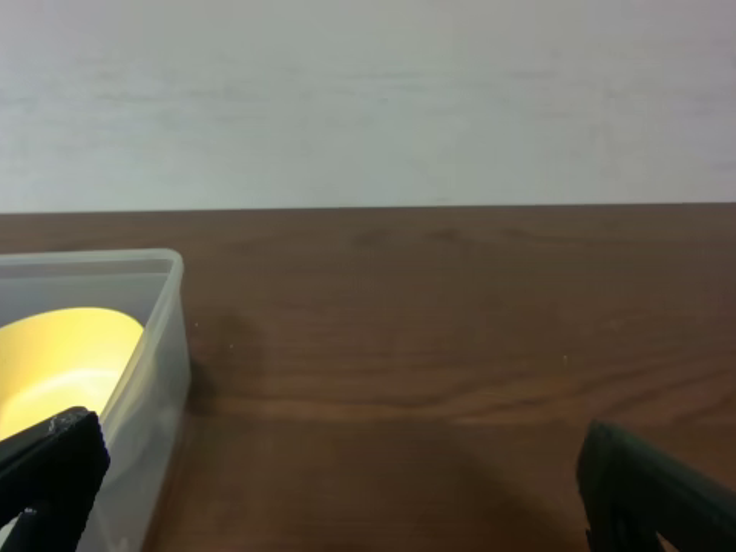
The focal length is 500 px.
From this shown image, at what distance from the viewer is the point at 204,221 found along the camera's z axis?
0.583 metres

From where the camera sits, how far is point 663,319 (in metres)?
0.418

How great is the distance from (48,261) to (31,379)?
0.076m

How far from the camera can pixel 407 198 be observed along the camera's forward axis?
0.602 metres

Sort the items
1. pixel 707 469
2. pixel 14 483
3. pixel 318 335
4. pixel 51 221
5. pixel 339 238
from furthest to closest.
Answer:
pixel 51 221
pixel 339 238
pixel 318 335
pixel 707 469
pixel 14 483

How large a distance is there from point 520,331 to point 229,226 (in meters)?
0.343

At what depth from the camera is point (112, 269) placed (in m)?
0.309

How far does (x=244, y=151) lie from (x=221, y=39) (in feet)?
0.391

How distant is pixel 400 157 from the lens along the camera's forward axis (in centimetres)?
57.6

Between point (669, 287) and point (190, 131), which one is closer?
point (669, 287)

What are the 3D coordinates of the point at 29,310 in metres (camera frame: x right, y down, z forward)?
(-0.226, 0.023, 0.316)

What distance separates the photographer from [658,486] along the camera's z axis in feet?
0.247

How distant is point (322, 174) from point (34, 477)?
1.746 feet

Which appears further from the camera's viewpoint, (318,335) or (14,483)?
(318,335)

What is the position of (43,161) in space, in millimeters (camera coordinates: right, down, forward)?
(-387, -137, 565)

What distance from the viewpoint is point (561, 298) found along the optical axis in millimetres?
444

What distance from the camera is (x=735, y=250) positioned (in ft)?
1.697

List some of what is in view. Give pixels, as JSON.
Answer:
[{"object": "container wall", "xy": [163, 368]}]
